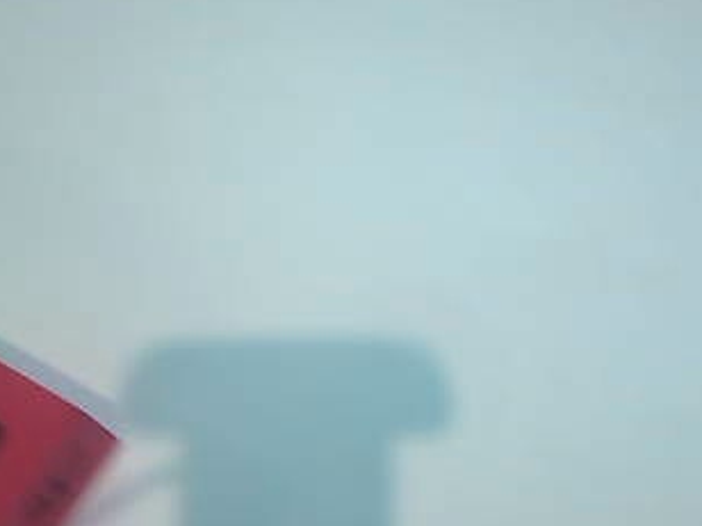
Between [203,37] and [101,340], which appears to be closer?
[101,340]

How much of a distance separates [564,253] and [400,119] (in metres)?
0.061

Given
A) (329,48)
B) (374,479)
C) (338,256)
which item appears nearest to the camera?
(374,479)

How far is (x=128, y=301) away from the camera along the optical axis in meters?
0.292

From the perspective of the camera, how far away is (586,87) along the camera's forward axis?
12.33 inches

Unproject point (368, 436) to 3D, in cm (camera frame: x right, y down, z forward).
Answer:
(0.5, 4.7, 28.0)

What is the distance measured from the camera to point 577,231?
0.299m

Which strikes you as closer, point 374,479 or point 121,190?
point 374,479

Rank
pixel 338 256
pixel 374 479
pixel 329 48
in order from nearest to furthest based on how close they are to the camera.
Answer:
pixel 374 479, pixel 338 256, pixel 329 48

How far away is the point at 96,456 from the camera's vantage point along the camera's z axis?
0.859ft

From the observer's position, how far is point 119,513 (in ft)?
0.895

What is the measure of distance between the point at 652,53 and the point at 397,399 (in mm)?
127

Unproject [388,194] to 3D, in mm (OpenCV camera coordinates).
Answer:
(11, -20, 303)

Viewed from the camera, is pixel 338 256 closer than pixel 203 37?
Yes

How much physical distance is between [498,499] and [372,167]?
101 millimetres

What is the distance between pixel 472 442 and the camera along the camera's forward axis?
0.280m

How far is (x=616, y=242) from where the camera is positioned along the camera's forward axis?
0.298m

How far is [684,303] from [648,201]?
0.031 metres

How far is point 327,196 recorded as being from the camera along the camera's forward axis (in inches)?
11.91

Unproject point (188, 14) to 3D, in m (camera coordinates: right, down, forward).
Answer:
(-0.050, -0.076, 0.322)

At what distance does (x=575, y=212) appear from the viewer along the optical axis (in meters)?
0.301

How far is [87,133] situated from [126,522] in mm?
117

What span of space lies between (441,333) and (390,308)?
0.61 inches
